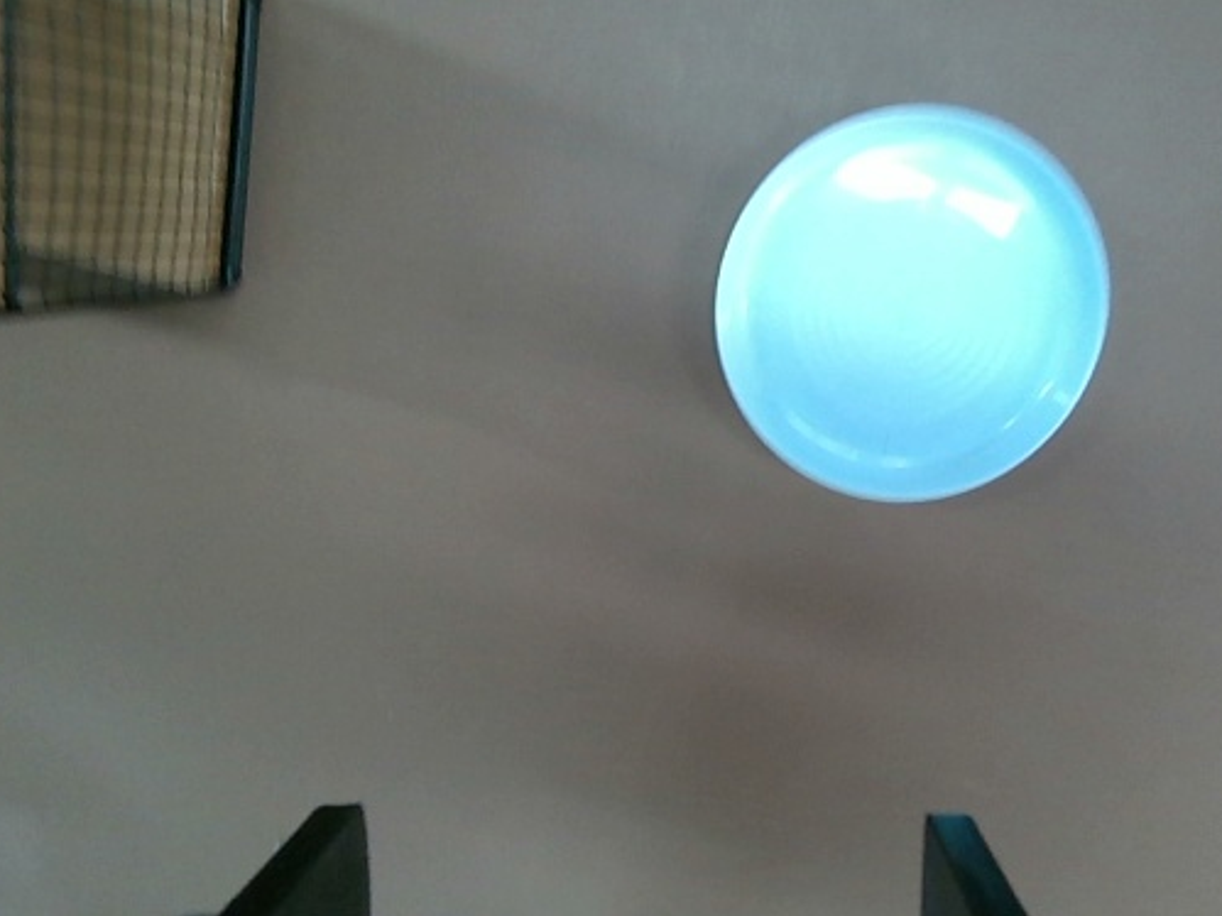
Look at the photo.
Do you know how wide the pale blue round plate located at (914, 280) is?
Approximately 18.6 cm
